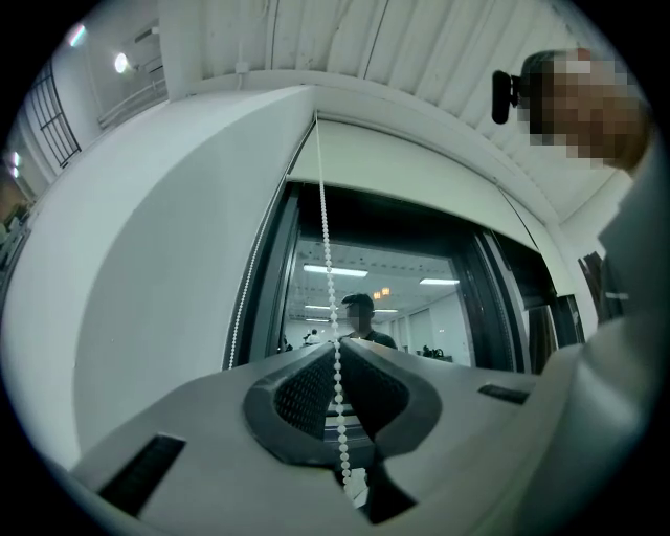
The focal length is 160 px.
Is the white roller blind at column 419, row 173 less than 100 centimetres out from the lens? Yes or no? yes
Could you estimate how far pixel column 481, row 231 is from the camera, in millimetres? Pixel column 481, row 231 sits about 582 millimetres away.
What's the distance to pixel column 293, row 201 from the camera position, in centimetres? 46.2 centimetres.
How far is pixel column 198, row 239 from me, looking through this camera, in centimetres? I'd say 15.8 centimetres.
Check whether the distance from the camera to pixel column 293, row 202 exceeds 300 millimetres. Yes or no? yes
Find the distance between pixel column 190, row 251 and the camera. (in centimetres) I'd estimate 14.5 centimetres.
